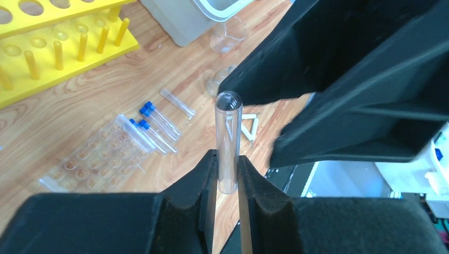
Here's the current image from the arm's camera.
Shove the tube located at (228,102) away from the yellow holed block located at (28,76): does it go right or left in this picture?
Right
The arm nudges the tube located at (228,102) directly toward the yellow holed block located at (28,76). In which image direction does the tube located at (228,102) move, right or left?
Left
